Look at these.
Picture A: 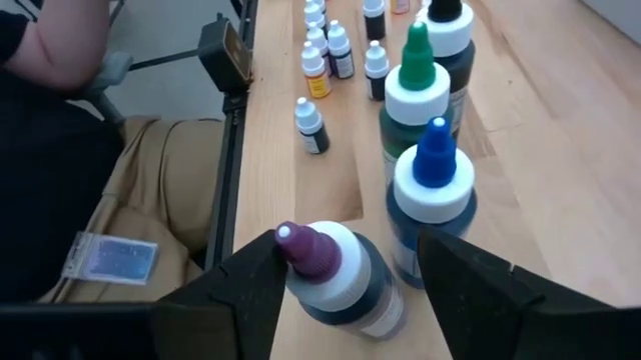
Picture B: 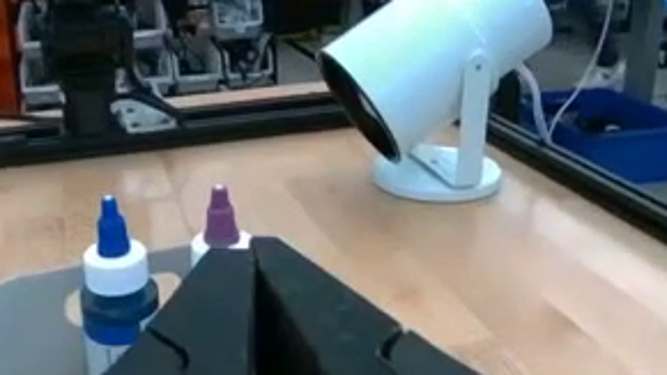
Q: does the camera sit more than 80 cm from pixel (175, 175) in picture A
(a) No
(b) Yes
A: a
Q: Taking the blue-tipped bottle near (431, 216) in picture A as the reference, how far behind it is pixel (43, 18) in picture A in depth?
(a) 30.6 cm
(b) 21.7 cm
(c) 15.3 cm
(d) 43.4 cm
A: d
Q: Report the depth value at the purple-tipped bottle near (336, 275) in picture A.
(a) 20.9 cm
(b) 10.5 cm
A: b
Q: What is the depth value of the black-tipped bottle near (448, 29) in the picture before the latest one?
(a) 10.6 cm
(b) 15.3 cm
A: b
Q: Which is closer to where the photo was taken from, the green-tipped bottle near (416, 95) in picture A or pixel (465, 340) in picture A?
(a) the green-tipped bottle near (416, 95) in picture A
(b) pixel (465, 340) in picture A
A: b
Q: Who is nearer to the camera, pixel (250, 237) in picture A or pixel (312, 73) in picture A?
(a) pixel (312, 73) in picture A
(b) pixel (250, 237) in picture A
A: b
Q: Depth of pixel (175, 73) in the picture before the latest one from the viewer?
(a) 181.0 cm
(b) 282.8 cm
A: a
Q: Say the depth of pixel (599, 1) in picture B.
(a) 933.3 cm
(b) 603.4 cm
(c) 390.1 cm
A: c
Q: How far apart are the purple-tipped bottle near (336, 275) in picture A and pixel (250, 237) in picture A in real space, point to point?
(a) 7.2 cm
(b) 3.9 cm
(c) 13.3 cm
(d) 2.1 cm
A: c
